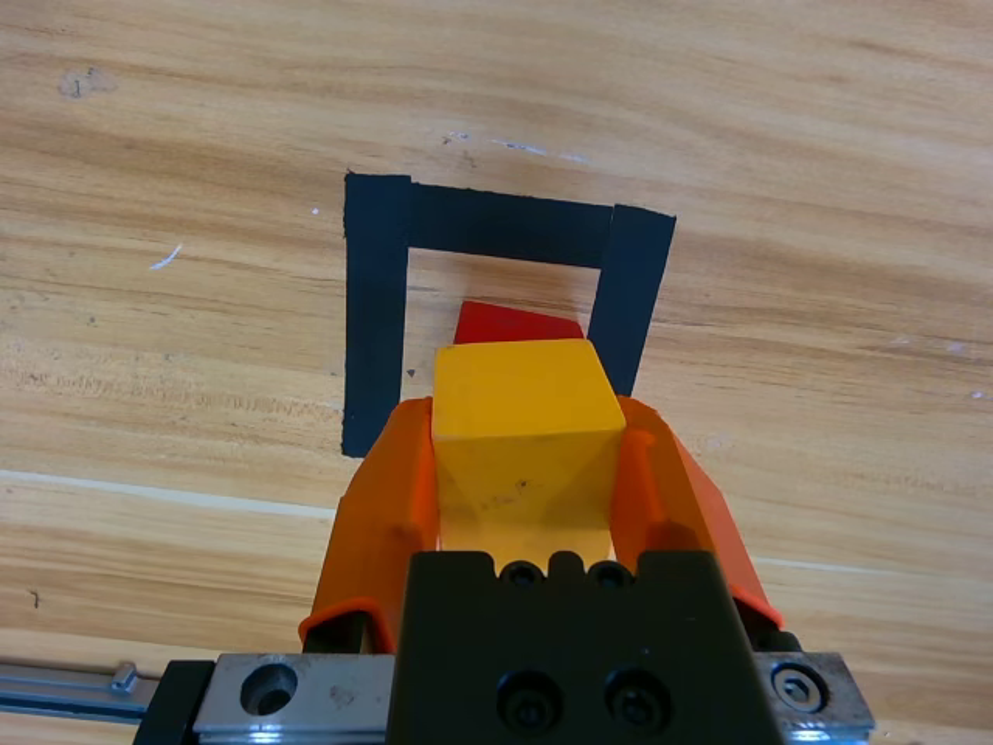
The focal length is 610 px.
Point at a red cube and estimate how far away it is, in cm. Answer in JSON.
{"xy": [515, 323], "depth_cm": 19.9}
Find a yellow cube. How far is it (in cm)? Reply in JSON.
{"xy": [515, 427], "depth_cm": 12.7}
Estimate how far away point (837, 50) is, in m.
0.17
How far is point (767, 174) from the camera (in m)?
0.18
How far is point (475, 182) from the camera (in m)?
0.18
